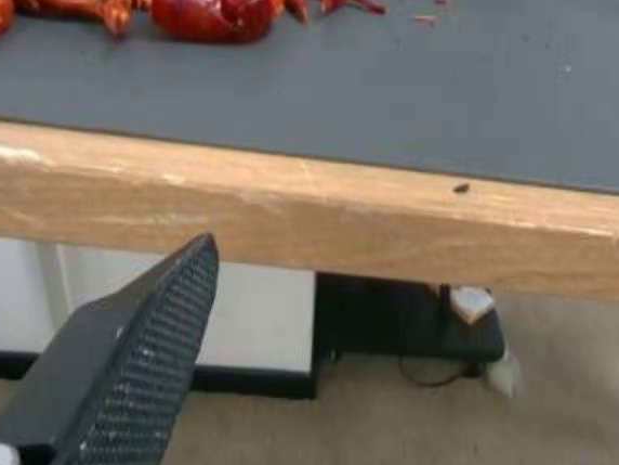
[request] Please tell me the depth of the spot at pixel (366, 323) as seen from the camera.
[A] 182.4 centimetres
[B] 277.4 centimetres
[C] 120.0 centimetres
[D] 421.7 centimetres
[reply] C
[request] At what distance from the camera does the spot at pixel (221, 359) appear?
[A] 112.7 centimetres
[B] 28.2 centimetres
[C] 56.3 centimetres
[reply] A
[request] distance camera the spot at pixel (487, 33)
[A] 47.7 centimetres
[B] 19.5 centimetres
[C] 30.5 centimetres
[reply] C
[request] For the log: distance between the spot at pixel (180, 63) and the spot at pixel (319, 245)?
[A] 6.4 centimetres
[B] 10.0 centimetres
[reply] B
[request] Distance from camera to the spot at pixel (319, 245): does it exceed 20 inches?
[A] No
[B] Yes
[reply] A
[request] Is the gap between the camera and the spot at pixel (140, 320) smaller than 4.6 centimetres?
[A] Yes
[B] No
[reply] B
